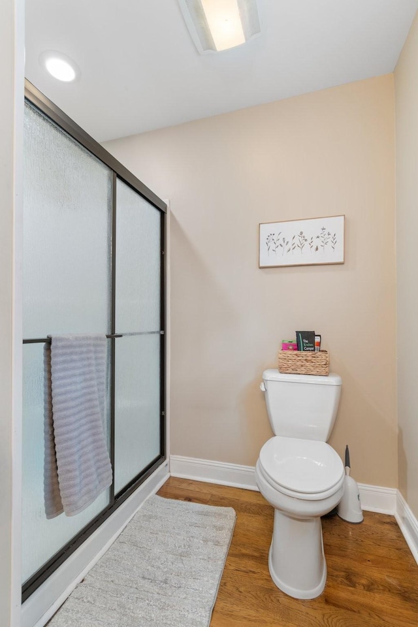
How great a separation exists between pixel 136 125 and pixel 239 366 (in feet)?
6.08

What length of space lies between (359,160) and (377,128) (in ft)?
0.64

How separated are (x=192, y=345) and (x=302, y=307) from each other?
0.77m

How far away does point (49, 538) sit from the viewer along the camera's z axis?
1.18 metres

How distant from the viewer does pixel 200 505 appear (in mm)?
1793

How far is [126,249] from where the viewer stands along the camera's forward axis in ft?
5.57

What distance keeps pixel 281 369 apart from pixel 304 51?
1.73 metres

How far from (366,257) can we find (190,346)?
1.24 metres

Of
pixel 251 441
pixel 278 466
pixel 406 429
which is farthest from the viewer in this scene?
pixel 251 441

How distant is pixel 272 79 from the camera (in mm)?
1815

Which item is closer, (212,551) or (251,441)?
(212,551)

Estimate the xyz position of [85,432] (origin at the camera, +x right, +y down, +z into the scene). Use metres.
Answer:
(-0.49, 0.47, 1.22)

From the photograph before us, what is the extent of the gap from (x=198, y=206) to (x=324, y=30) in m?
1.11

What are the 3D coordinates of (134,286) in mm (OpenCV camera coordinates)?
(-434, -157, 1782)

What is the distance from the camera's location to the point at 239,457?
6.66 feet

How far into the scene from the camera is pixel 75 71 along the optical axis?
1.73 meters

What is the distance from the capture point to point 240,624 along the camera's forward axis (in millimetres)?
1109

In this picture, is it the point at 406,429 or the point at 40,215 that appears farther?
the point at 406,429

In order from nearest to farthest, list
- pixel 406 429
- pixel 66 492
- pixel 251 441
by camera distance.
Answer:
pixel 66 492 → pixel 406 429 → pixel 251 441

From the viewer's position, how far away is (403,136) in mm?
1645

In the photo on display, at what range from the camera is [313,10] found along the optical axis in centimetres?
142

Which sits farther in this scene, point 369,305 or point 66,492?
point 369,305

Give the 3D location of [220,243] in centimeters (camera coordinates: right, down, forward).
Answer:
(8, -48, 209)
